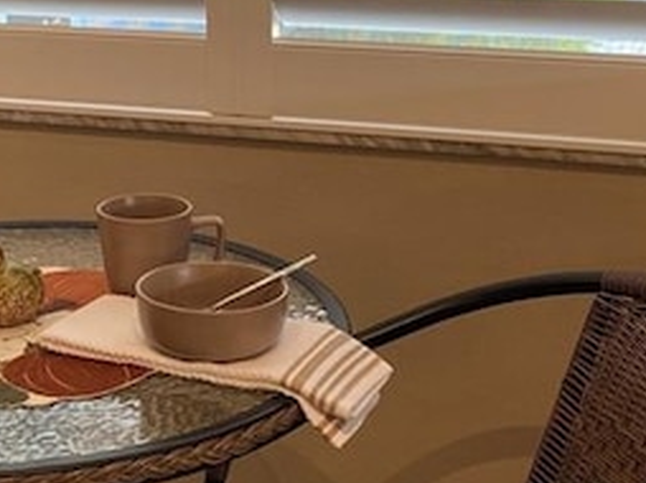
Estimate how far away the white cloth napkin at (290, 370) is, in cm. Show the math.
Opposite edges: (62, 312), (369, 417)
True size ~ 33.0 cm
Size in pixels = sqrt((369 - 62)**2 + (417 - 312)**2) = 324 px
Focal length ~ 1540 px
Depth = focal length * true size / size in pixels = 1540 * 33.0 / 324 = 156.9 cm
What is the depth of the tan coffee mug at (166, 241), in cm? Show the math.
Opposite edges: (99, 245), (224, 245)
True size ~ 14.2 cm
Size in pixels = 224 - 99 = 125 px
Depth = focal length * true size / size in pixels = 1540 * 14.2 / 125 = 174.9 cm
